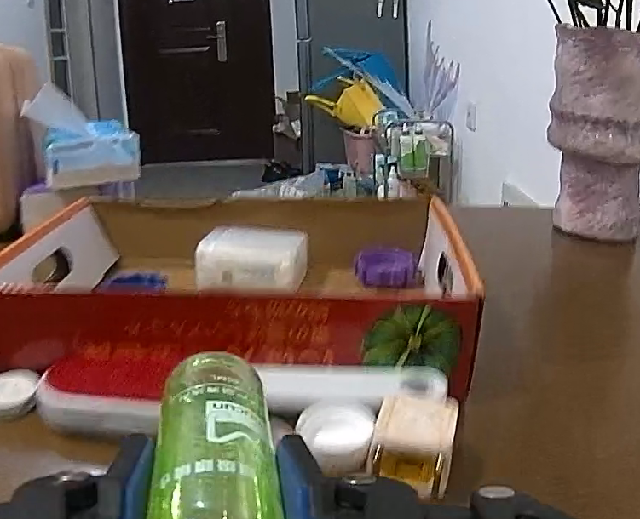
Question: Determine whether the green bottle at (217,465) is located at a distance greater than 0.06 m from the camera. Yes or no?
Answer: yes

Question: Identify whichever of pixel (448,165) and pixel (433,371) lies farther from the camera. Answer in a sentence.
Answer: Of pixel (448,165) and pixel (433,371), the one with the larger depth is pixel (448,165).

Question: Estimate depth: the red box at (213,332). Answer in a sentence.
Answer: From the viewpoint of this photo, the red box at (213,332) is 0.35 m away.

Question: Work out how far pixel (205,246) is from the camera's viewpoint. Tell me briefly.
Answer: Along the camera's viewing axis, pixel (205,246) is 0.51 m out.

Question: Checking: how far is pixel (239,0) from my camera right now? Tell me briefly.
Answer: Looking through the camera, pixel (239,0) is about 4.49 m away.

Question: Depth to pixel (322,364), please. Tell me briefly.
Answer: The photo places pixel (322,364) at a depth of 0.36 m.

